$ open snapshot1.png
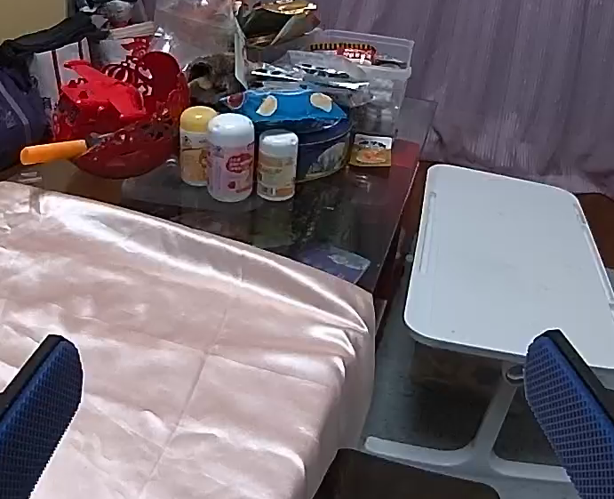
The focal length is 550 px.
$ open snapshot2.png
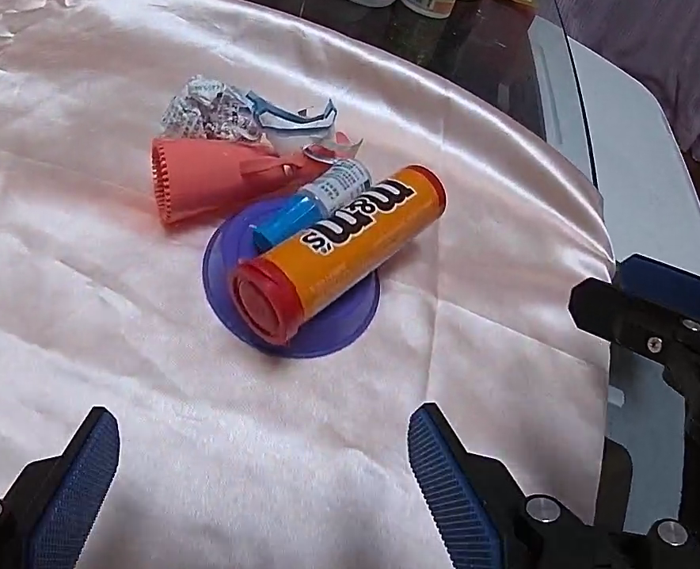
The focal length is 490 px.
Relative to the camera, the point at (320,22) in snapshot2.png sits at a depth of thirty-four centimetres.
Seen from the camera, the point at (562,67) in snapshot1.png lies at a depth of one hundred sixty centimetres.
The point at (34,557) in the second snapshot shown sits six centimetres from the camera.
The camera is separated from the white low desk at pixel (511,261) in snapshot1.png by eighty-six centimetres.
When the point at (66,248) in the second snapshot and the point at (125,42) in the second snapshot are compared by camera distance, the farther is the point at (125,42) in the second snapshot.
